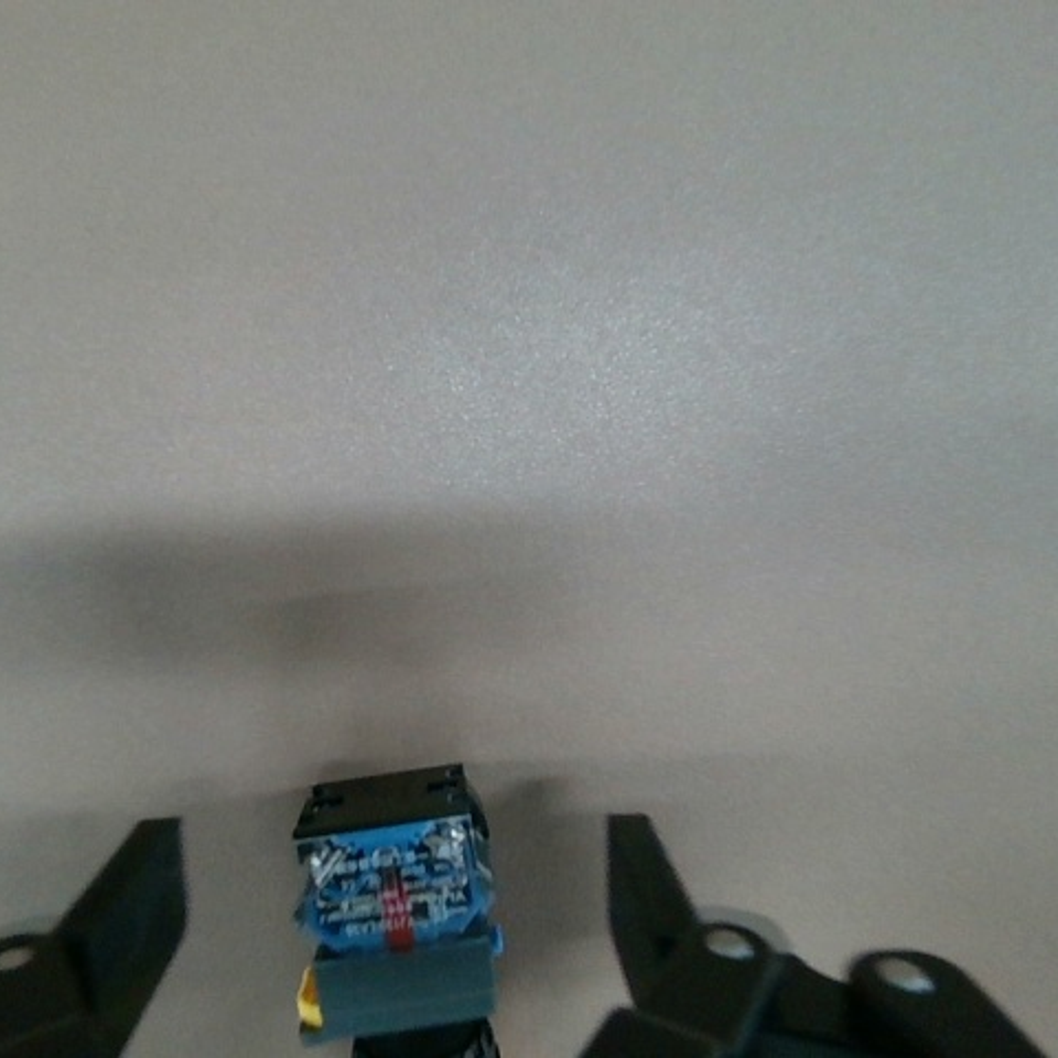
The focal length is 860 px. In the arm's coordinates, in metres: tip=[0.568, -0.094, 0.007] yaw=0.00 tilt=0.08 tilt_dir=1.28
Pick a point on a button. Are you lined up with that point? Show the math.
Button: at (391, 904)
Where the gripper would land: (394, 842)
Gap right in the image ~ 0.000 m
Gap up in the image ~ -0.003 m
Image right, in the arm's axes = (cos(yaw), sin(yaw)) = (cos(0.00), sin(0.00)) = (1.000, 0.000)
Image up, in the arm's axes = (-sin(yaw), cos(yaw)) = (0.000, 1.000)
Move = gap right * image right + gap up * image up = 0.000 * (1.000, 0.000) + (-0.003) * (0.000, 1.000) = (0.000, -0.003) m
Goal = tip + move = (0.568, -0.094) + (0.000, -0.003) = (0.568, -0.097) m
Distance to move = sqrt(0.000**2 + (-0.003)**2) = 0.003 m
Lined up (within 0.02 m)? 0.003 < 0.02, so yes
